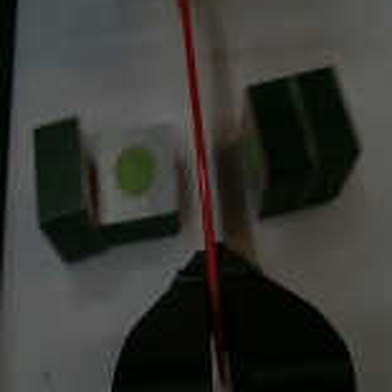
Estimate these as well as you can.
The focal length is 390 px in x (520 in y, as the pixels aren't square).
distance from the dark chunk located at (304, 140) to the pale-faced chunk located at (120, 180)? Roughly 7.7 cm.
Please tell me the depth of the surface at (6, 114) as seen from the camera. That's 21.2 cm.
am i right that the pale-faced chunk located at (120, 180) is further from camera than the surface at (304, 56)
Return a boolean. False
